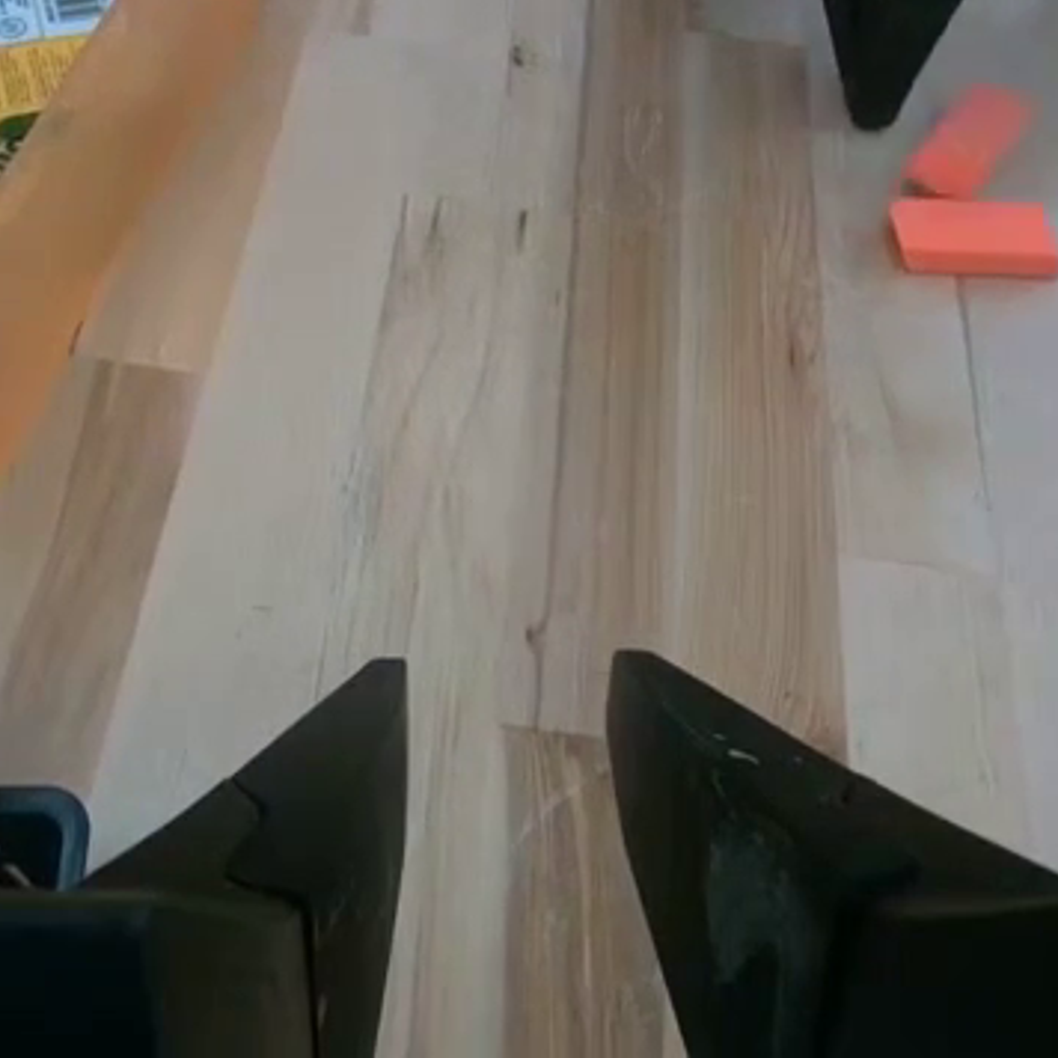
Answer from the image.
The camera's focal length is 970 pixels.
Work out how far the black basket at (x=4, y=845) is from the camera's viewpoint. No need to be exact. about 17 cm
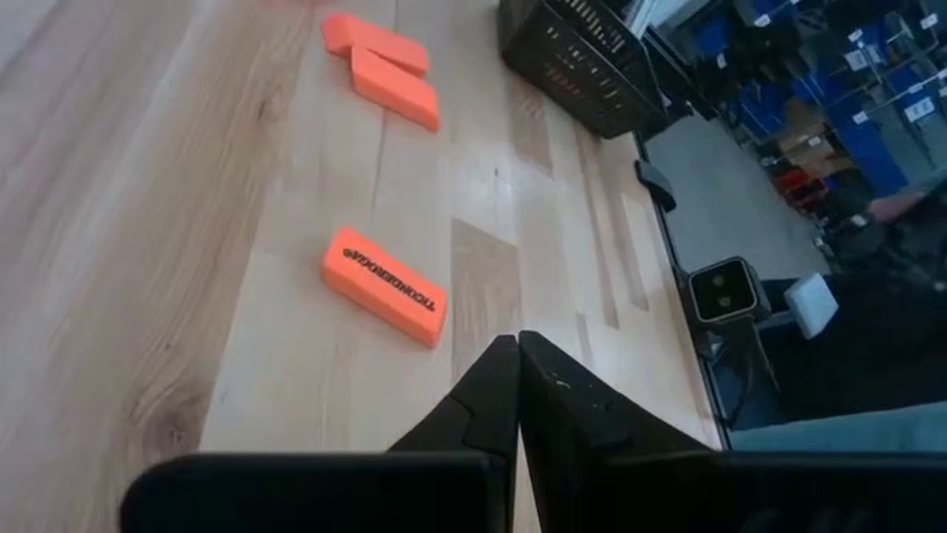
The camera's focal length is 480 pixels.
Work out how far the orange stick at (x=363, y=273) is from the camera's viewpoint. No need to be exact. about 18 cm
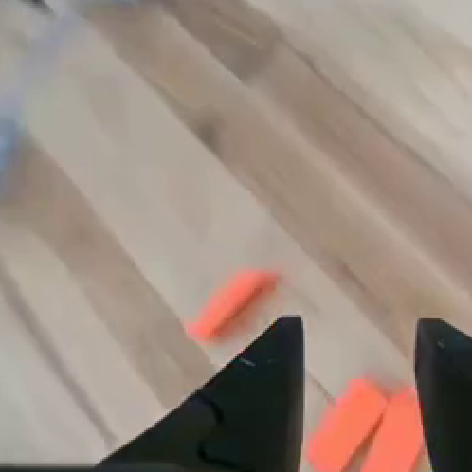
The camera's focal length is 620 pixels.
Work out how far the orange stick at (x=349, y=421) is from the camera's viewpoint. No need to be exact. about 30 cm
